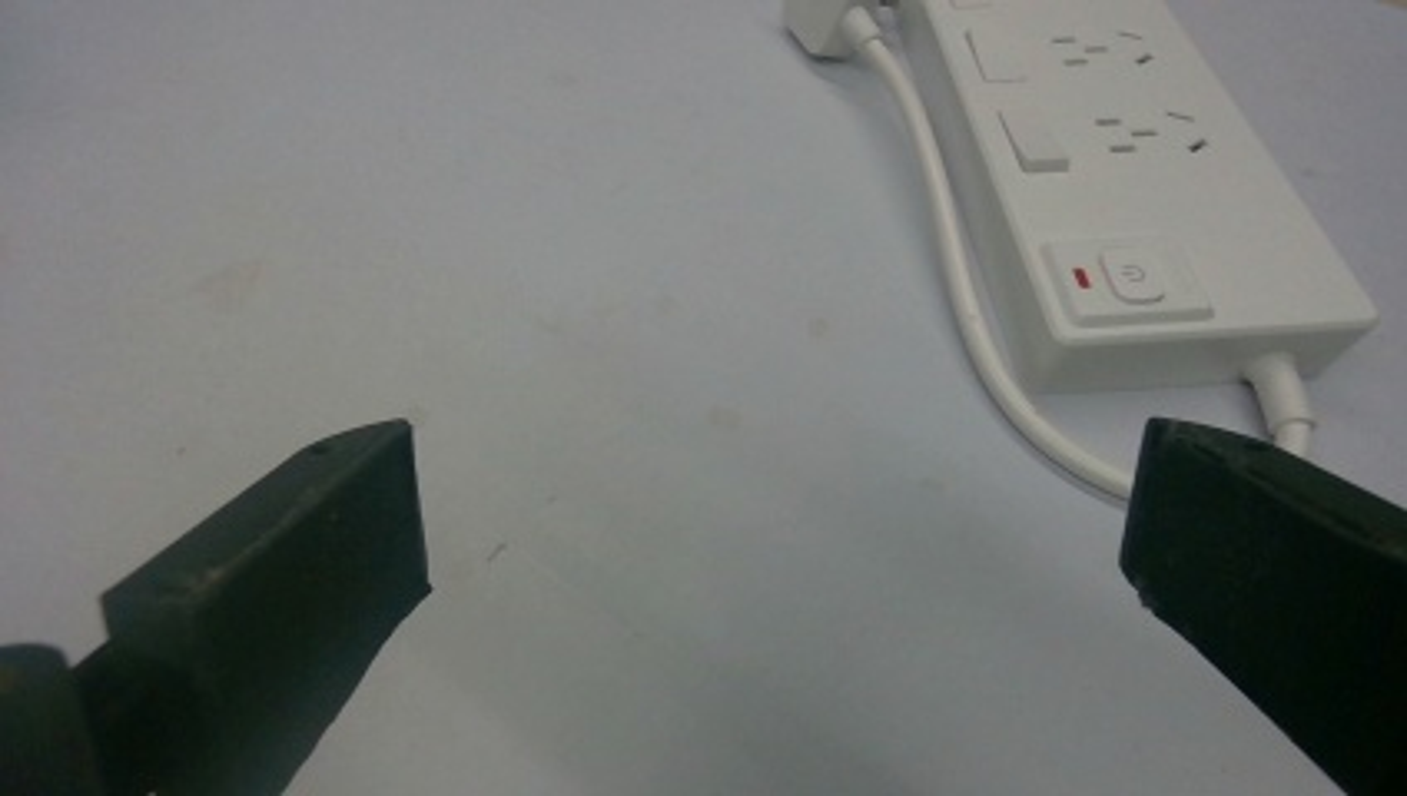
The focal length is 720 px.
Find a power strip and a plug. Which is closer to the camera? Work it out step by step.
Power strip: at (1166, 273), depth ≈ 19.2 cm
Plug: at (827, 41), depth ≈ 27.4 cm
Compare the depths: 19.2 < 27.4
Closer to the camera: power strip
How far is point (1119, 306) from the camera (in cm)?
18.6
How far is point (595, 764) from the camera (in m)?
0.155
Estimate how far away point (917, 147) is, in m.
0.235
